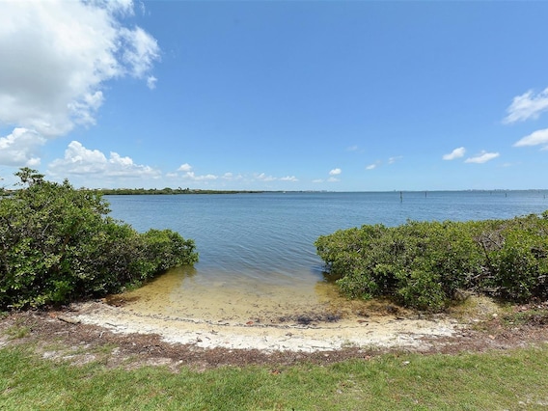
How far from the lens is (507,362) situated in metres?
4.64

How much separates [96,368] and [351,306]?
7164 millimetres

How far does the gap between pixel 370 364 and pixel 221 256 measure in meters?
13.7

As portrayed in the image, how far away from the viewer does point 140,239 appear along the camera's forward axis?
12.1m

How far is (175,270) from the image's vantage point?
1439 centimetres

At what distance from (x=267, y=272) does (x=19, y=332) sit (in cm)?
925

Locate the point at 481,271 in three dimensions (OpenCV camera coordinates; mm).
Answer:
(6833, 2179, 8670)

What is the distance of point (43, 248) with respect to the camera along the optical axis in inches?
326

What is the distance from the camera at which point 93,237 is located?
9430 mm

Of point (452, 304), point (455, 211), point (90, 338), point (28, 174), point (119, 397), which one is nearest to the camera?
point (119, 397)

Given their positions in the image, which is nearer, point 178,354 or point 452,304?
point 178,354

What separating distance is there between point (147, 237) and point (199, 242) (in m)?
9.36

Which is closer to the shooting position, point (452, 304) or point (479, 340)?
point (479, 340)

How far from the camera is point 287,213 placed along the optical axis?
157 ft

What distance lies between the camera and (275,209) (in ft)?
190

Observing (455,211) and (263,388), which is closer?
(263,388)

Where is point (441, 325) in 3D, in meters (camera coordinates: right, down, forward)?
(4.36, 3.13, 6.92)

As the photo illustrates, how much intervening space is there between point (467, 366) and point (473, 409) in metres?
1.17

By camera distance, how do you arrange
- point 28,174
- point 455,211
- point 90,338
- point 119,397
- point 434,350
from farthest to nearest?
1. point 455,211
2. point 28,174
3. point 90,338
4. point 434,350
5. point 119,397

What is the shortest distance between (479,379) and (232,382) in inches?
156

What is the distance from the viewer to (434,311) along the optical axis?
7952 millimetres

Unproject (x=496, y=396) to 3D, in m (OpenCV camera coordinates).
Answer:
(3.26, 2.79, 3.86)

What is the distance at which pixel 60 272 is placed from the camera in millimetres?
8696
